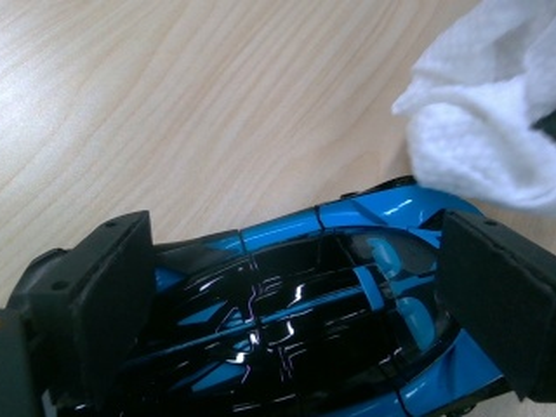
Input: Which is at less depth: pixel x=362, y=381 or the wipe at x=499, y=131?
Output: pixel x=362, y=381
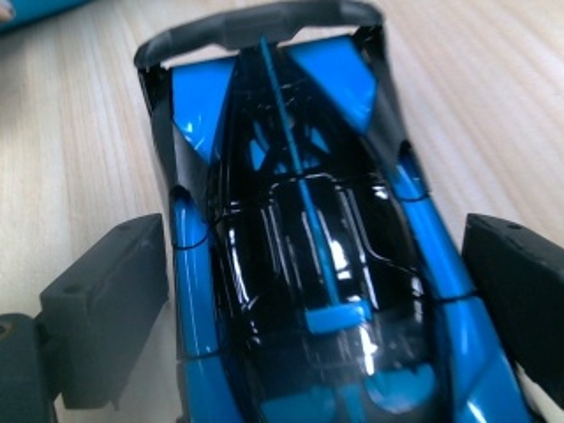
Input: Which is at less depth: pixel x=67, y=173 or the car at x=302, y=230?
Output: car at x=302, y=230
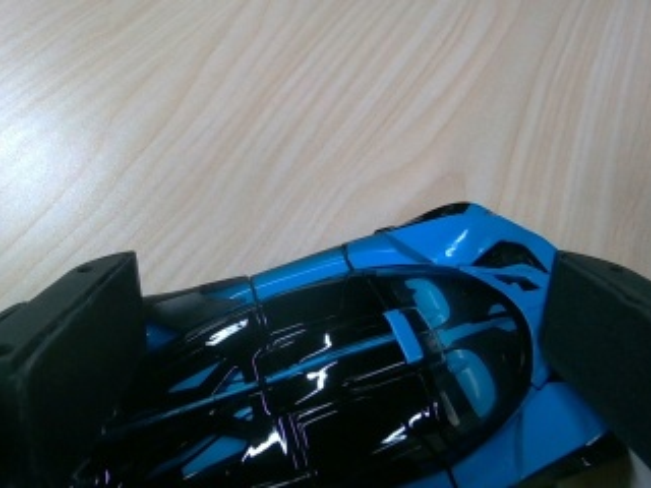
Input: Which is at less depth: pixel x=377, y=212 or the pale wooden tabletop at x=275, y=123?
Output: pixel x=377, y=212
